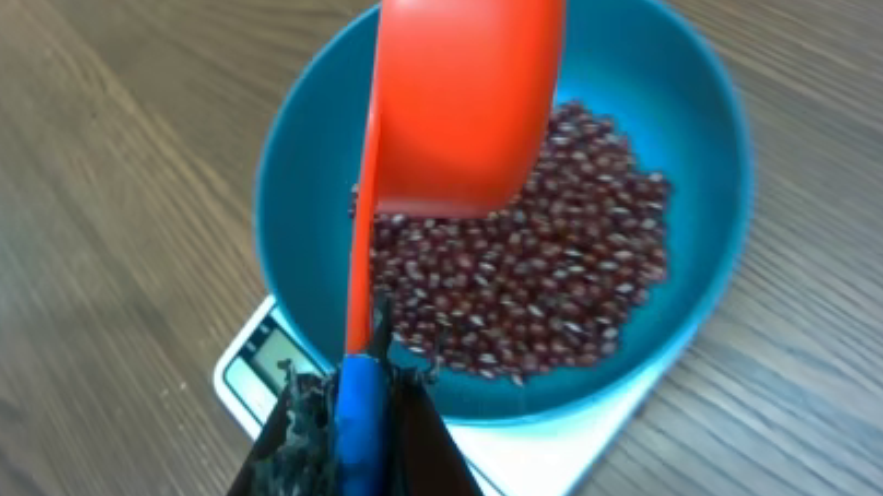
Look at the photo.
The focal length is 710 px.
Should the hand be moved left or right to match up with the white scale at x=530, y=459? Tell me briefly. Right for the white scale at x=530, y=459.
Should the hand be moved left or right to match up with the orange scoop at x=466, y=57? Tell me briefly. Right for the orange scoop at x=466, y=57.
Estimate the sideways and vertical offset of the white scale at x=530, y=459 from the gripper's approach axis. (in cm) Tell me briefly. Move 5.8 centimeters to the right and 14.7 centimeters down.
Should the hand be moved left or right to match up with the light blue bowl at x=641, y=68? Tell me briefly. Right for the light blue bowl at x=641, y=68.
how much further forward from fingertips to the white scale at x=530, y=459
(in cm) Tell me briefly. The white scale at x=530, y=459 is 12.6 centimeters ahead.
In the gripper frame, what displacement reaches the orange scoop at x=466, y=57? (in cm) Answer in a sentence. The gripper should go 1.6 centimeters to the right, 3.4 centimeters up and 5.0 centimeters forward.
